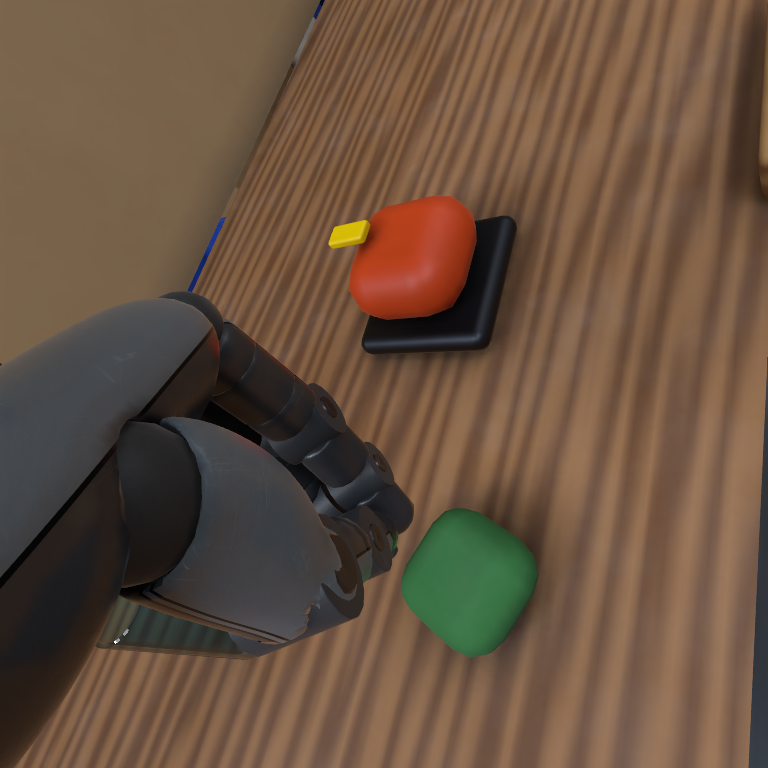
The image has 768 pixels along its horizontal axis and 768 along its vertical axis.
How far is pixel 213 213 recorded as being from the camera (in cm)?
59.5

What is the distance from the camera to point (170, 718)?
338 millimetres

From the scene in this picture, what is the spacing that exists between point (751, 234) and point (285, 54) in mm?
588

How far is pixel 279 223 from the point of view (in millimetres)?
527

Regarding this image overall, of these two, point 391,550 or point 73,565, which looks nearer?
point 73,565

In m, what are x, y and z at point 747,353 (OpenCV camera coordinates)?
(0.157, -0.013, 0.247)

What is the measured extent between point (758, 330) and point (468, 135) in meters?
0.259

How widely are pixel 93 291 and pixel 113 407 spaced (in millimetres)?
475

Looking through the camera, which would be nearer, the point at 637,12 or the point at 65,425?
the point at 65,425

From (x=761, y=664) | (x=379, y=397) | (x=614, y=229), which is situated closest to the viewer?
(x=761, y=664)

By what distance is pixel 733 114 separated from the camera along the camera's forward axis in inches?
11.98

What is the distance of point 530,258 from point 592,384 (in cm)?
9.6

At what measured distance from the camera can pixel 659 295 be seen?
0.926 ft

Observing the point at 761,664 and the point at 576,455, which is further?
the point at 576,455

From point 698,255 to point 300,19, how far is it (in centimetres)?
61.4

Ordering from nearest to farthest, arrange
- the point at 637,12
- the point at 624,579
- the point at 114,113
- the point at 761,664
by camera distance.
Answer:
1. the point at 761,664
2. the point at 624,579
3. the point at 637,12
4. the point at 114,113

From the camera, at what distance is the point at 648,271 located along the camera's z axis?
11.48 inches

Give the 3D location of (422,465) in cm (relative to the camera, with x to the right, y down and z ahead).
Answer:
(2.1, 4.5, 31.7)

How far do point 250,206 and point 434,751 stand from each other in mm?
495

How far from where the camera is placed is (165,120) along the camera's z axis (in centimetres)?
55.2

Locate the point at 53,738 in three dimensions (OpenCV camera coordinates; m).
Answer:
(-0.224, 0.240, 0.389)

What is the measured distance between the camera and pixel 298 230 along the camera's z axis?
1.648 ft

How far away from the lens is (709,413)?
0.245 metres
